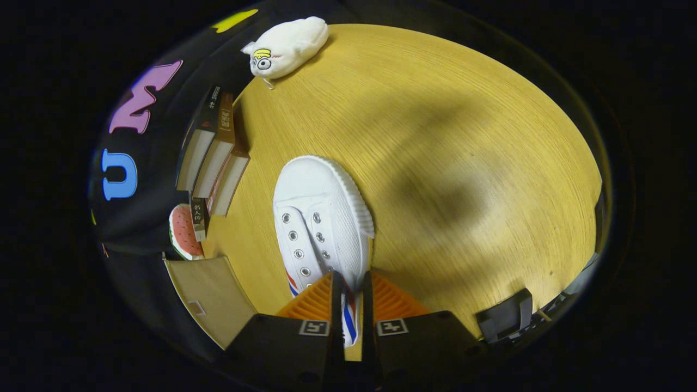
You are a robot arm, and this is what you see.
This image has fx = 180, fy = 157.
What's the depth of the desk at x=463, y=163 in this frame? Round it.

5 inches

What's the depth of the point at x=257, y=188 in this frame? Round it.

10 inches

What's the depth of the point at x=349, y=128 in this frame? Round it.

7 inches

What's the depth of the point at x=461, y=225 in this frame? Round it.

5 inches

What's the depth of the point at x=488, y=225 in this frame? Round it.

4 inches

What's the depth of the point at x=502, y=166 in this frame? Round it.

4 inches

